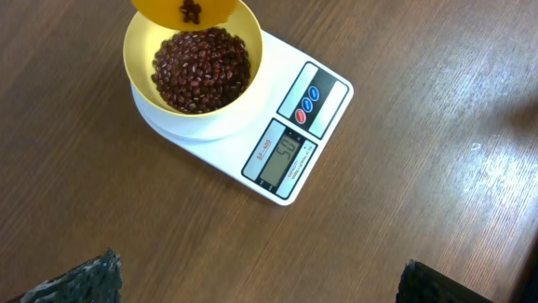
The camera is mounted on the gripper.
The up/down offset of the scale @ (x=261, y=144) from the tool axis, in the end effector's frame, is 42 millimetres down.
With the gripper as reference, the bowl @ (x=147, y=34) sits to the left.
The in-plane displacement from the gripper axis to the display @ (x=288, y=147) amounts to 24 millimetres right and 47 millimetres down.
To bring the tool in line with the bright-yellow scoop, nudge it left.
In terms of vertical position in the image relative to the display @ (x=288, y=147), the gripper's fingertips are further down.
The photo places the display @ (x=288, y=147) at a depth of 314 millimetres.
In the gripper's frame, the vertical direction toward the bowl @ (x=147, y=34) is up.
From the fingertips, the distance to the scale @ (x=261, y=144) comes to 223 millimetres.
